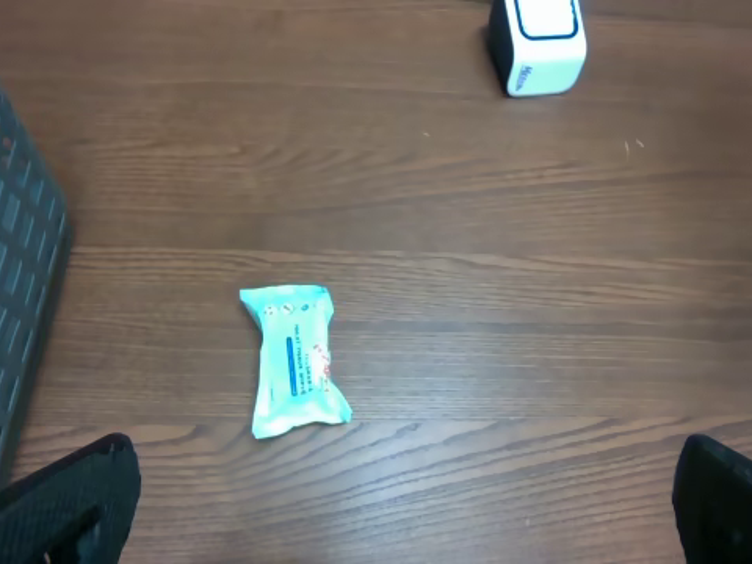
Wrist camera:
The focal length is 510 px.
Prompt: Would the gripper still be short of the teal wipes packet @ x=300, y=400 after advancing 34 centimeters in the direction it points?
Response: no

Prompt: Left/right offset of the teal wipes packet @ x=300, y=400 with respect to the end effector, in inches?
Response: About 3.0 inches left.

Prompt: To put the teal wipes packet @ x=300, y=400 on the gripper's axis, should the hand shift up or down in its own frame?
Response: Go down.

